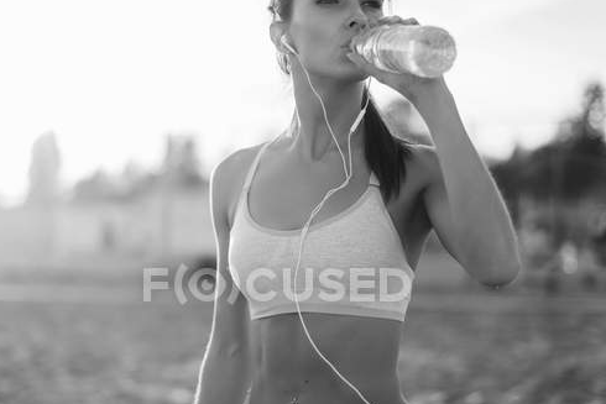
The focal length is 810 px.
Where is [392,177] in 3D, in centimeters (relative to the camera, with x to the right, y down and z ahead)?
(19, -5, 168)

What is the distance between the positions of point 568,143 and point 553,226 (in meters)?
2.18

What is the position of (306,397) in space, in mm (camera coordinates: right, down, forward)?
(6, 414, 1709)

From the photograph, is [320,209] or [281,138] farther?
[281,138]

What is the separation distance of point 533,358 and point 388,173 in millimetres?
6988

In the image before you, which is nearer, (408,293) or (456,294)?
(408,293)

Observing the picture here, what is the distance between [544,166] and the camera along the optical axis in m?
21.6

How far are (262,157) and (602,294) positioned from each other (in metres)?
15.5

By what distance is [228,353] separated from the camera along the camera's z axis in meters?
1.93

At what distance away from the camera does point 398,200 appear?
1.68 meters

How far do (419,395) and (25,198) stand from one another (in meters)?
17.2

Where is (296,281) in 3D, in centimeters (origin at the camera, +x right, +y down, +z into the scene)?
(-1, 16, 168)

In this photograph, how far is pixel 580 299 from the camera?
1494cm

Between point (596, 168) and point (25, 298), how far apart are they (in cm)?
1465

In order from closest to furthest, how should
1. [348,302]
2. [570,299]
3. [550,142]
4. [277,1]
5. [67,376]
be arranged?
[348,302] < [277,1] < [67,376] < [570,299] < [550,142]

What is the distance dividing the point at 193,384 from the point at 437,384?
2.05 m

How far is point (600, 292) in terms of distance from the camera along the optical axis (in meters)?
16.8

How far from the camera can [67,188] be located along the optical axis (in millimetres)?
21906

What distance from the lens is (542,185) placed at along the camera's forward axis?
21.7 meters

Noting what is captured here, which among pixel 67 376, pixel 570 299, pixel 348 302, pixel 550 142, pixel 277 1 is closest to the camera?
pixel 348 302

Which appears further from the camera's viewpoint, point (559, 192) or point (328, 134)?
point (559, 192)

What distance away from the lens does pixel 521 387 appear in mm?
6621

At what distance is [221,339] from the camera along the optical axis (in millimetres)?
1937
